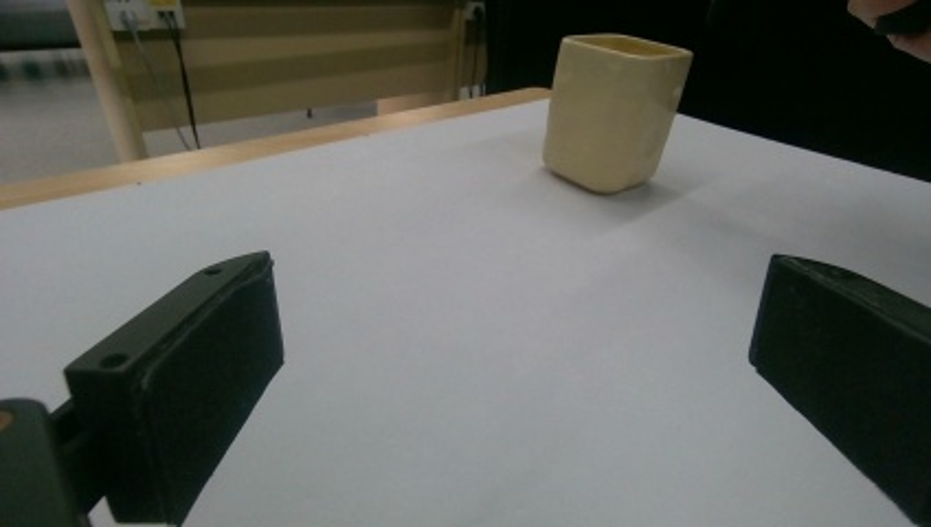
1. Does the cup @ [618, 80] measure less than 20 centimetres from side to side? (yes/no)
yes
